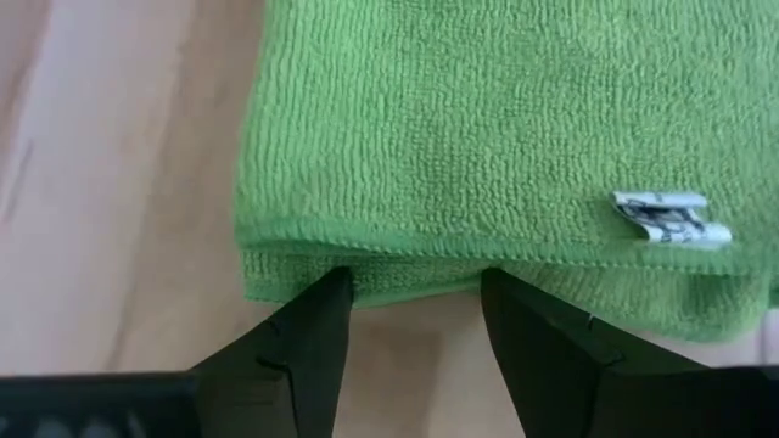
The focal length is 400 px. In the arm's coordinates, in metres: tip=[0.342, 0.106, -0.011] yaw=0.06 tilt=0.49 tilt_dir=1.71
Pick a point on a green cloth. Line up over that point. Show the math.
Green cloth: at (455, 117)
Going straight down, the gripper lands at: (426, 285)
Gap right in the image ≈ 0.008 m
Gap up in the image ≈ 0.044 m
Image right, in the arm's axes = (cos(yaw), sin(yaw)) = (cos(0.06), sin(0.06)) = (0.998, 0.060)
Image up, in the arm's axes = (-sin(yaw), cos(yaw)) = (-0.060, 0.998)
Move = gap right * image right + gap up * image up = 0.008 * (0.998, 0.060) + 0.044 * (-0.060, 0.998) = (0.005, 0.044) m
Target = tip + move = (0.342, 0.106) + (0.005, 0.044) = (0.347, 0.150) m
Distance to move = sqrt(0.005^2 + 0.044^2) = 0.044 m
Lined up already (within 0.02 m)? 0.044 >= 0.02, so no
